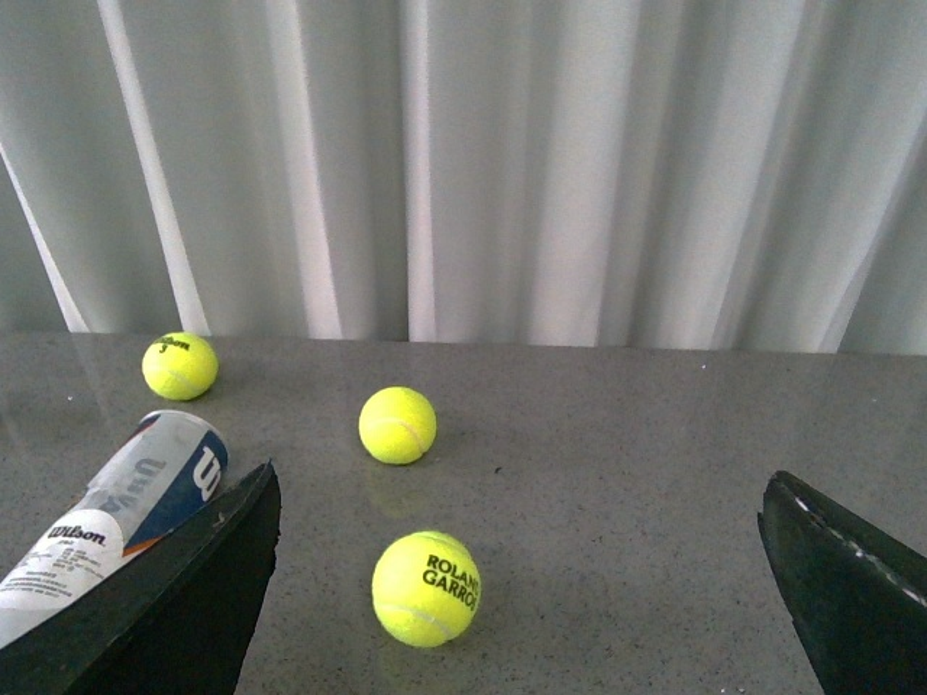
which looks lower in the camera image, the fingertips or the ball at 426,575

the ball at 426,575

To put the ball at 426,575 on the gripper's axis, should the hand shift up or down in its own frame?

down

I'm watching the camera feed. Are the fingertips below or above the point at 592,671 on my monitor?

above

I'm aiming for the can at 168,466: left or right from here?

left

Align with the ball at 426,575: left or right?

left

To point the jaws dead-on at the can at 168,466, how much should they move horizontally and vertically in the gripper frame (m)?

left: 0.220, down: 0.205

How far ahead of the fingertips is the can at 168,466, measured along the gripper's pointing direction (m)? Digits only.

0.238

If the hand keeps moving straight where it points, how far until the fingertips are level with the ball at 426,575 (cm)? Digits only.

15.1

